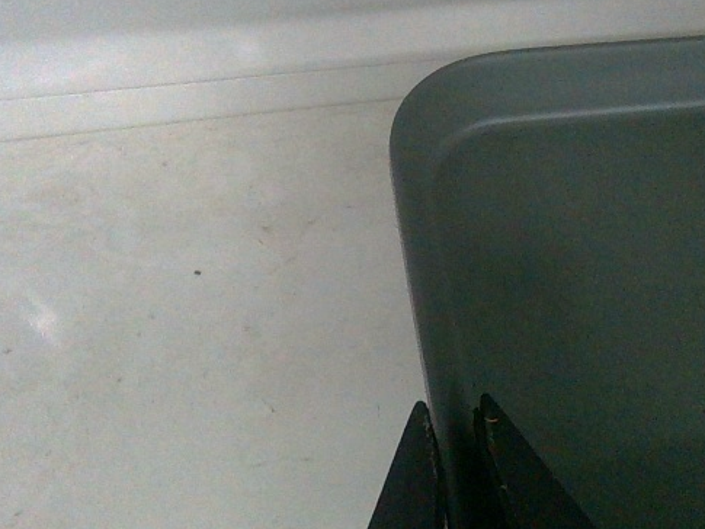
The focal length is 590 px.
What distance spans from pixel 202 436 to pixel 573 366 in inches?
5.72

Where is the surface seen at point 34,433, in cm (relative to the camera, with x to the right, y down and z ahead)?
(-11.4, 6.1, 21.8)

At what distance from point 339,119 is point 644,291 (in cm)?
22.9

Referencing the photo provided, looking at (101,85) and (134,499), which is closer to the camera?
(134,499)

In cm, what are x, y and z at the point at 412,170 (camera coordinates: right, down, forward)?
(1.4, -2.3, 14.5)

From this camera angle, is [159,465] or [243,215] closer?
[159,465]

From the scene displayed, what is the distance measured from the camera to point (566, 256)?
0.401ft

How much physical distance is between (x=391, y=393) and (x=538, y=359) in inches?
4.29

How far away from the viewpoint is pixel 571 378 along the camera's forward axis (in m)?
0.106

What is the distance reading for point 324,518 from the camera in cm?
18.7

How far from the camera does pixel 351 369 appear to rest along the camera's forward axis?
0.220 meters

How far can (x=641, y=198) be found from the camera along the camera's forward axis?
13.1cm

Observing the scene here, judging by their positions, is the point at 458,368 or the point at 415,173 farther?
the point at 415,173

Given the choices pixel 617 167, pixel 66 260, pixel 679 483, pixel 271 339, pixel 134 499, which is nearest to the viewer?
pixel 679 483

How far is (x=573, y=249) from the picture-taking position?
4.85 inches

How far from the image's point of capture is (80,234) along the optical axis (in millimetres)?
280

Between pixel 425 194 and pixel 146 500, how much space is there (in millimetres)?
141

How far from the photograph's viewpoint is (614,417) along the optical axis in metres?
0.101

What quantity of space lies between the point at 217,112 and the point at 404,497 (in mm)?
286

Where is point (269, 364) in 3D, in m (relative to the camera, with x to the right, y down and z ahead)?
(-0.032, 0.038, 0.226)

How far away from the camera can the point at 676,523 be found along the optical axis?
9.0 cm

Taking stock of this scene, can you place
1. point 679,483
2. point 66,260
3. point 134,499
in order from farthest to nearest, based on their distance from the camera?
1. point 66,260
2. point 134,499
3. point 679,483

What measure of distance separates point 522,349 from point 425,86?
7.4 cm
